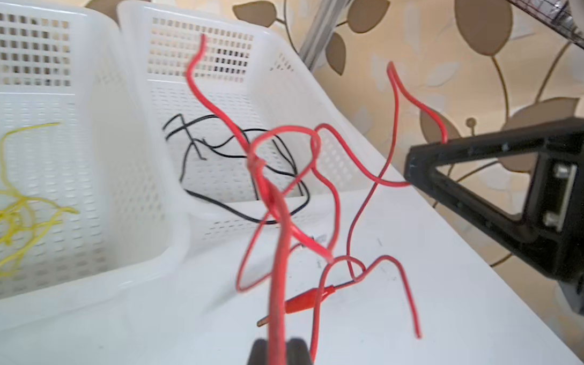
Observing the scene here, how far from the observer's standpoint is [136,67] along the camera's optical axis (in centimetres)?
37.3

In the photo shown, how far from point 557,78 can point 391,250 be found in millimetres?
340

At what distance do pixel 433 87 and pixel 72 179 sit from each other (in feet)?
1.93

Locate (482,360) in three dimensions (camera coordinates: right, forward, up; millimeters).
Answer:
(234, 465, -203)

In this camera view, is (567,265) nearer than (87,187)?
Yes

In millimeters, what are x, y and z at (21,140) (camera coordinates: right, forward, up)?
(-299, 383, 44)

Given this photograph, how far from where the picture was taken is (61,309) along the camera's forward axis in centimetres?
21.6

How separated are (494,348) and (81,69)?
24.58 inches

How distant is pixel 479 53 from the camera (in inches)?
23.21

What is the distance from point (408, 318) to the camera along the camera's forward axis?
45.9 cm

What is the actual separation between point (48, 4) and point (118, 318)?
0.34 meters

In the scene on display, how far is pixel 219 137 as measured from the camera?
51.4cm

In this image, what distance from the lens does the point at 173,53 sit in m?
0.53

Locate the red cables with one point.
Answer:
(280, 280)

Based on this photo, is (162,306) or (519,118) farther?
(519,118)

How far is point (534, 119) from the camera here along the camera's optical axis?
561 millimetres

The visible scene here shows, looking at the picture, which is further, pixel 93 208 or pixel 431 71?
pixel 431 71

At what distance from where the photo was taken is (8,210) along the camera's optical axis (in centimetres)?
32.8
